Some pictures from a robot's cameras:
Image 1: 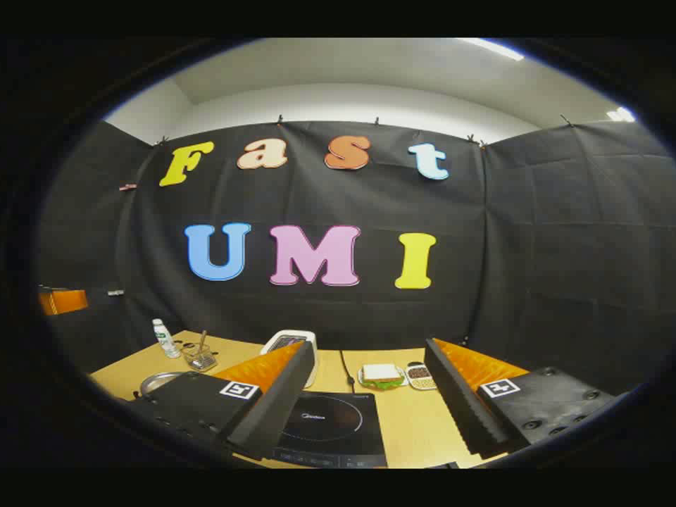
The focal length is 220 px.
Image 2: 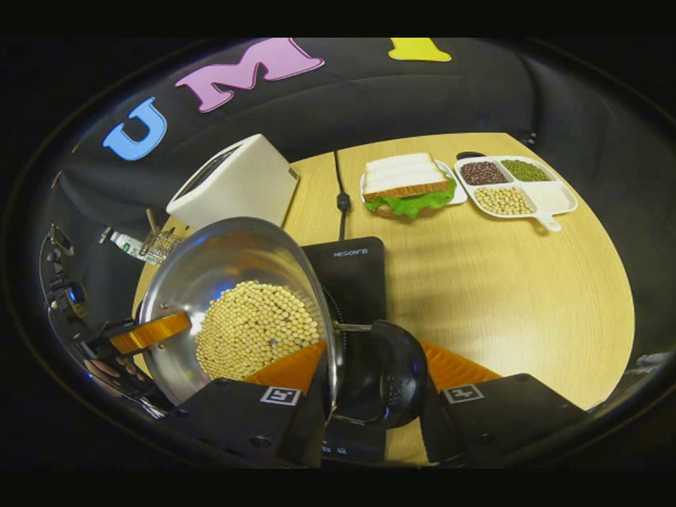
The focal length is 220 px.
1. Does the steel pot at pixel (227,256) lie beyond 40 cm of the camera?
no
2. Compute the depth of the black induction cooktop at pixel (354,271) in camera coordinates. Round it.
Its depth is about 19 cm.
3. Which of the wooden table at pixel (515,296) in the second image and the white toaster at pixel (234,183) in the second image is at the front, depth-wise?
Closer: the wooden table
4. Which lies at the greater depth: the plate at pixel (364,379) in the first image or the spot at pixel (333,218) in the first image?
Looks like the spot at pixel (333,218) in the first image.
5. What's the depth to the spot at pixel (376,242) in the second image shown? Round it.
Looks like 20 cm.
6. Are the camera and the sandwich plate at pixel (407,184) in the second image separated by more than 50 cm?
no
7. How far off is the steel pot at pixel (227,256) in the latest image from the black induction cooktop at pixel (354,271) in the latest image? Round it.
I get 15 cm.
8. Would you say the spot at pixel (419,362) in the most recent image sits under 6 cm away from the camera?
no
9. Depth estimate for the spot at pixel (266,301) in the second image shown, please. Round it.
It's roughly 21 cm from the lens.
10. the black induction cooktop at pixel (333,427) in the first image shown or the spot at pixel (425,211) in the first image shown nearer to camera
The black induction cooktop at pixel (333,427) in the first image shown, by the look of it.
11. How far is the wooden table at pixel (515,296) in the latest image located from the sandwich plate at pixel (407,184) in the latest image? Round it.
Around 17 cm.
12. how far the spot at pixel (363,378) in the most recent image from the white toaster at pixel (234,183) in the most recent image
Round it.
Around 27 cm, point to point.
